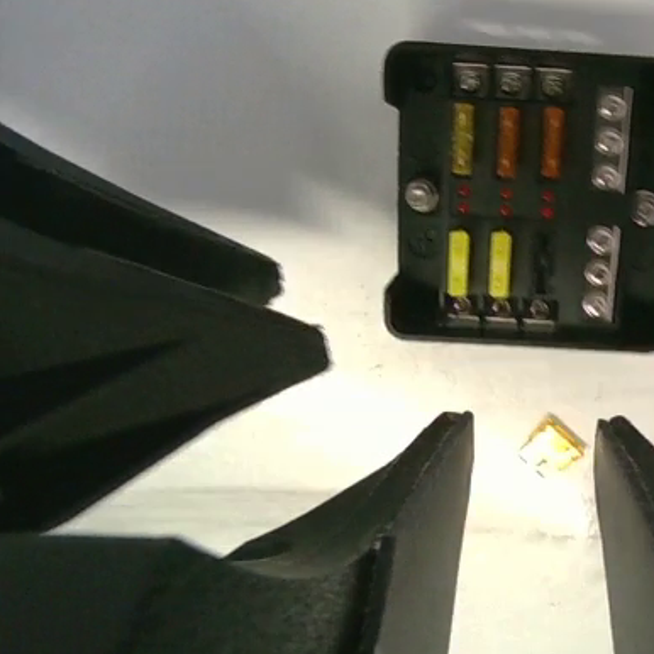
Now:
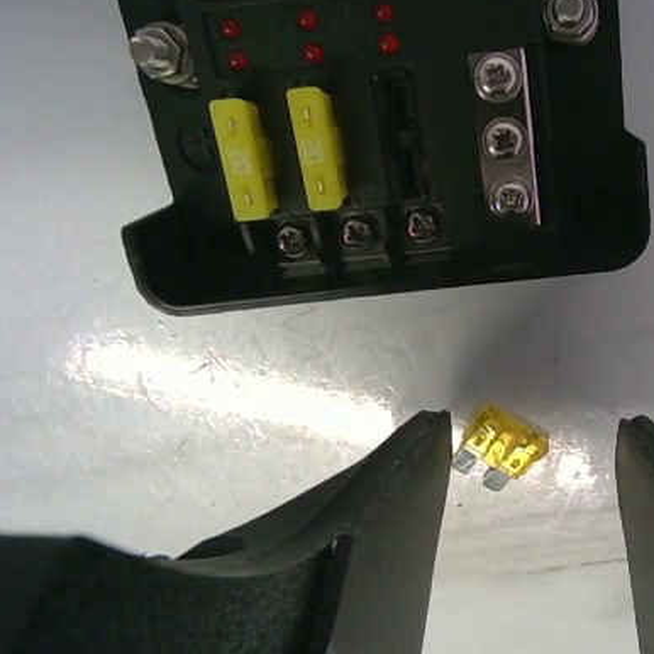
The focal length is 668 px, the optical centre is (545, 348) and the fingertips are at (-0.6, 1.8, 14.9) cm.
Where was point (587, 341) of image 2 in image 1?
[619, 390]
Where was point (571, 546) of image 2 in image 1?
[583, 522]
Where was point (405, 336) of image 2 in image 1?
[521, 371]
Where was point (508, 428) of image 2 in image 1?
[559, 435]
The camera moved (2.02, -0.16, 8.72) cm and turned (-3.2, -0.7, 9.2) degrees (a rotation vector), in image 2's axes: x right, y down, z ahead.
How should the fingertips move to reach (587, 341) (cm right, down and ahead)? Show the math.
Same point in image 1: (619, 390)
Lens distortion: small
Without the rotation = (619, 390) rotated by (3.2, 0.7, -9.2) degrees = (630, 340)
Shift in x = 630 - 587 = 43 px
Pixels from centre = 630 - 545 = 85 px
Depth = (focal length * move right - pixels from centre * move ahead) / shift = (668 * 2.02 - 85 * 8.72) / 43 = (1349.36 - 741.2) / 43 = 608.16 / 43 = 14.1 cm
Right of the camera = (x - centre x) * depth / focal length = (587 - 545) * 14.1 / 668 = 0.9 cm
Down from the camera = (y - centre y) * depth / focal length = (341 - 348) * 14.1 / 668 = -0.1 cm
Offset = (right, down, depth) - fingertips = (0.9, -0.1, 14.1) - (-0.6, 1.8, 14.9) = (1.5, -1.9, -0.8) cm
If I closed now, would that point be between the fingertips? maybe
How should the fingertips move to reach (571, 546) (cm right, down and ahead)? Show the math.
Same point in image 1: (583, 522)
Lens distortion: small
Without the rotation = (583, 522) rotated by (3.2, 0.7, -9.2) degrees = (615, 474)
Shift in y = 474 - 546 = -72 px
Pixels from centre = 474 - 348 = 126 px
Depth = (focal length * move down - pixels from centre * move ahead) / shift = (668 * (-0.16) - 126 * 8.72) / (-72) = (-106.88 - 1098.72) / (-72) = -1205.6 / (-72) = 16.7 cm
Right of the camera = (x - centre x) * depth / focal length = (571 - 545) * 16.7 / 668 = 0.7 cm
Down from the camera = (y - centre y) * depth / focal length = (546 - 348) * 16.7 / 668 = 5.0 cm
Offset = (right, down, depth) - fingertips = (0.7, 5.0, 16.7) - (-0.6, 1.8, 14.9) = (1.3, 3.2, 1.8) cm
If I closed now, would that point be between the fingertips? no
